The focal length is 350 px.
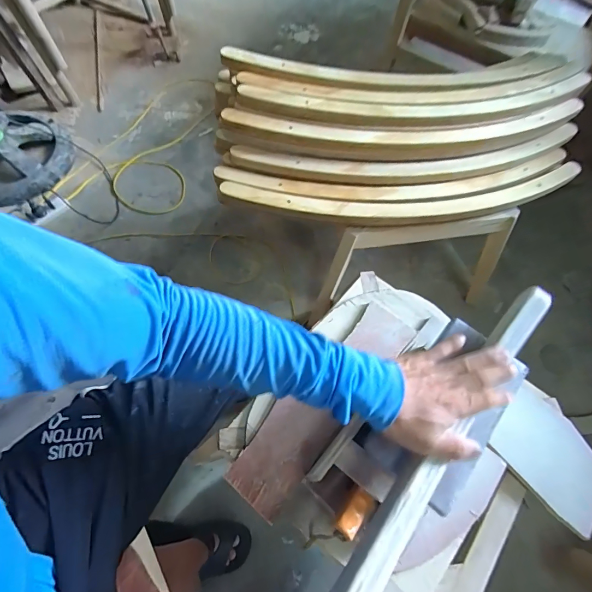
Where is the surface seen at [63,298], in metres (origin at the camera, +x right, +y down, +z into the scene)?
(-0.139, 0.001, 0.212)

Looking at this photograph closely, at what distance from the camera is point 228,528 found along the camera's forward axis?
82.1cm

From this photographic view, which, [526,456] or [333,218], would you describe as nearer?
[526,456]

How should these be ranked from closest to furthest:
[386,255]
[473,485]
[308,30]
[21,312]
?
[21,312], [473,485], [386,255], [308,30]

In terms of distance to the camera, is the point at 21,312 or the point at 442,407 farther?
the point at 442,407

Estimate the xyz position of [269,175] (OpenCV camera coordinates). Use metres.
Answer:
(-0.060, -0.273, 0.798)

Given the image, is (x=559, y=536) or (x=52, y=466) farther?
(x=559, y=536)

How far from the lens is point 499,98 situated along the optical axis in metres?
0.876

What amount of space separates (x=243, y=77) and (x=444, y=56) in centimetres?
133.6

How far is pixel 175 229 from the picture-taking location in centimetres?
124.7

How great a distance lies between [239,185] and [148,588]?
714mm

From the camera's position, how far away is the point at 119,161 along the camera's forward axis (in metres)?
1.360

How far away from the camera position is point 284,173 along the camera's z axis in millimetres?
797

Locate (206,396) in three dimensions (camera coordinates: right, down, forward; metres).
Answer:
(-0.122, 0.136, 0.479)

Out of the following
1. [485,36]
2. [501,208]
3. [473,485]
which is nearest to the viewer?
[473,485]

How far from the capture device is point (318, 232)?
3.875 feet

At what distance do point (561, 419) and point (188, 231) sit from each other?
3.747 feet

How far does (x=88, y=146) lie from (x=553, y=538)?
1942 millimetres

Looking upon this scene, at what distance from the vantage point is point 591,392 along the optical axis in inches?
42.27

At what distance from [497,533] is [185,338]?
57.2 cm

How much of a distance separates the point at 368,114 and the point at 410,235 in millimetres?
291

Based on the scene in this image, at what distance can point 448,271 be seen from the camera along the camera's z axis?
1.204 meters

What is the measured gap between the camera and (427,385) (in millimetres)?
376
